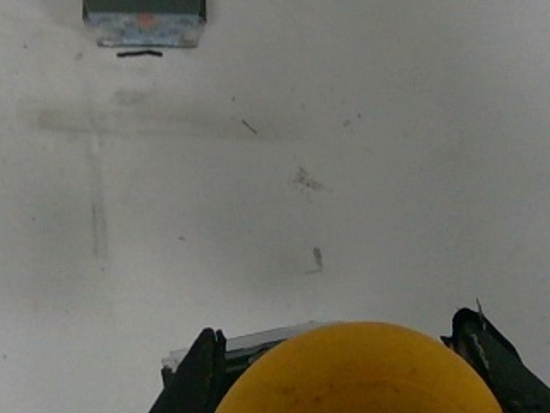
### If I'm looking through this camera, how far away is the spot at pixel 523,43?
23.7 centimeters.

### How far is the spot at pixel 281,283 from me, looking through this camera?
21.1 centimeters.

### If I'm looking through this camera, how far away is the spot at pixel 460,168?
22.6 centimeters.

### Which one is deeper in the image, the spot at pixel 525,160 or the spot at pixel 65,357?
The spot at pixel 525,160.

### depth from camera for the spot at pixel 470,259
22.1 centimeters.

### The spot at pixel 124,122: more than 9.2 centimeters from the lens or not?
Yep.

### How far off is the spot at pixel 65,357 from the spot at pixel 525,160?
15.9 centimeters.

